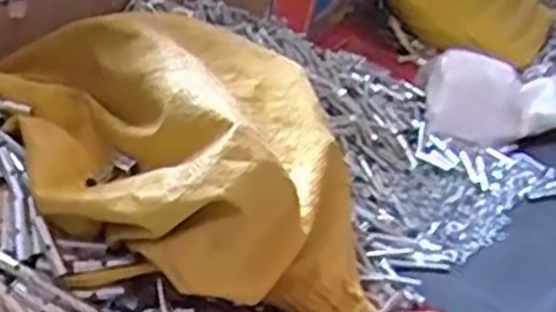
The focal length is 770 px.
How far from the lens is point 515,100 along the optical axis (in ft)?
3.30

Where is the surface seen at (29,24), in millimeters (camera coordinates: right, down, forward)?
(-243, -129, 742)

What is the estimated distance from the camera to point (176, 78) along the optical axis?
54.9 centimetres

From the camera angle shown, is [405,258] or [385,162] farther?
[385,162]

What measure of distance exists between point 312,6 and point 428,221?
23.97 inches

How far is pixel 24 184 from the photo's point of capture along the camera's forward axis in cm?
51.9

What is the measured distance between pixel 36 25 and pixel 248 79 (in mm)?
251

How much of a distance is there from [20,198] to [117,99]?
0.12 metres

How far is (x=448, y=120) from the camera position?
1009mm

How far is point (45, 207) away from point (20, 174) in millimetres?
36

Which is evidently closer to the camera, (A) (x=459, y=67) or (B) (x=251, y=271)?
(B) (x=251, y=271)

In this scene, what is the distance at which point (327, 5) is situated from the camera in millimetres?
1344

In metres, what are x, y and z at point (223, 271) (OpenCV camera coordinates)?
(-0.035, 0.074, 0.493)

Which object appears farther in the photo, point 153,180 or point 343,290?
point 343,290

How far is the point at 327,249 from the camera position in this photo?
0.57 meters

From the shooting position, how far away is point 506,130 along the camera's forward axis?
3.261 ft

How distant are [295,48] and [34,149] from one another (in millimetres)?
460

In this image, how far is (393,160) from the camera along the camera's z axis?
873 millimetres

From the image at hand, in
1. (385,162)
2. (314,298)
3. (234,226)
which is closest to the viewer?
(234,226)

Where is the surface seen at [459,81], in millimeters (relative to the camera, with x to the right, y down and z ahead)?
(229, -95, 994)

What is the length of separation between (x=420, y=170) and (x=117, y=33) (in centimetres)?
39.9

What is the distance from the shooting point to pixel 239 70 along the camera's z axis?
0.64 meters

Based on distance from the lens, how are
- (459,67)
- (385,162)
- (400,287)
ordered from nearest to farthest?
(400,287) < (385,162) < (459,67)
